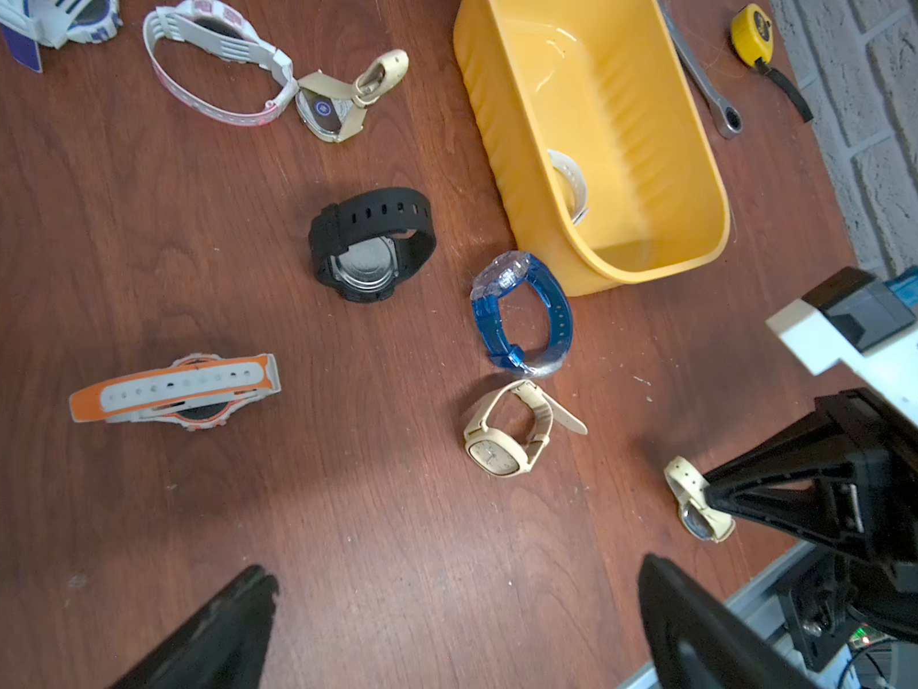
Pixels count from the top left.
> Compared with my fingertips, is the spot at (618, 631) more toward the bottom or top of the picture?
bottom
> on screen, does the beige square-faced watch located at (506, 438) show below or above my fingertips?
above
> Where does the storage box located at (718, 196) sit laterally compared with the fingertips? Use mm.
195mm to the right
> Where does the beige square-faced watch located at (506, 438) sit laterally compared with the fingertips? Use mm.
25mm to the right
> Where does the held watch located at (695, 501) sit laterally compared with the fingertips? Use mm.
165mm to the right
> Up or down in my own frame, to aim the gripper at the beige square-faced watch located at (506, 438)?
down
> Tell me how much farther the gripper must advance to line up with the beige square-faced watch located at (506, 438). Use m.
approx. 0.111m
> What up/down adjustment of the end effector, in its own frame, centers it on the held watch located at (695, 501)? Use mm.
126mm down
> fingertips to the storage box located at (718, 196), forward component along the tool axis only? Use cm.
approx. 24.9cm
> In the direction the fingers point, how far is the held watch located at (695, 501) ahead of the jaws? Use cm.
approx. 13.7cm
